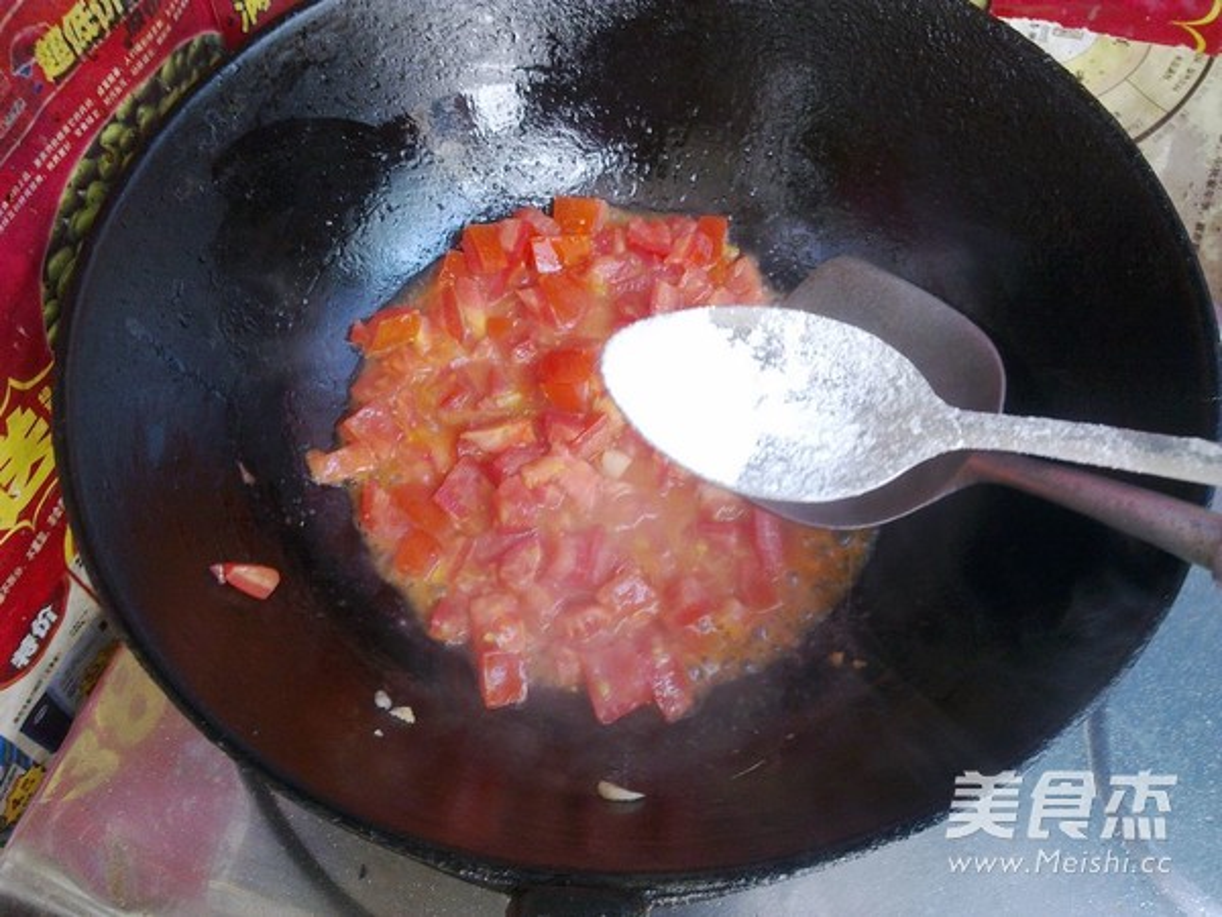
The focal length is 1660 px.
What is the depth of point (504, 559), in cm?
31.1
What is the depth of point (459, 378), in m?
0.329
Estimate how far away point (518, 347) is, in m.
0.331
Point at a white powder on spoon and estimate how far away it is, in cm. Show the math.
Pixel: (752, 398)
Opposite edges: (603, 361), (868, 426)
Size in the image = √((868 − 603)² + (426 − 361)²) = 273 px
True size ≈ 4.8 cm
Depth = focal length × true size ÷ size in the image = 1660 × 4.8 ÷ 273 = 29.2 cm
